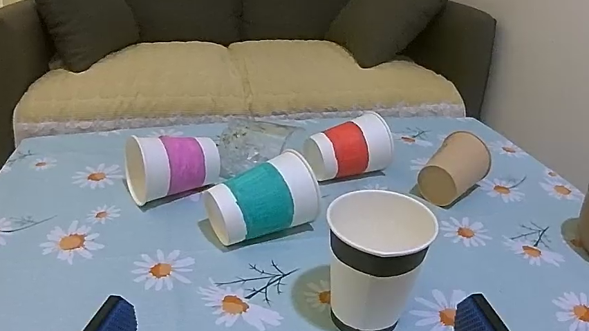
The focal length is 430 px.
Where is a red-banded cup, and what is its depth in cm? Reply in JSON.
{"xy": [350, 156], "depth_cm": 48.0}
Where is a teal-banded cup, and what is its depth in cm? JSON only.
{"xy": [262, 204], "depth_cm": 36.4}
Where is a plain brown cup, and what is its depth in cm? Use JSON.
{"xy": [455, 177], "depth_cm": 43.9}
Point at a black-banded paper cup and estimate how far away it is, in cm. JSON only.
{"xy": [381, 262], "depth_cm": 24.7}
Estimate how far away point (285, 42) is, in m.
1.291
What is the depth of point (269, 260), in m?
0.369
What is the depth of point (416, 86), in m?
1.031
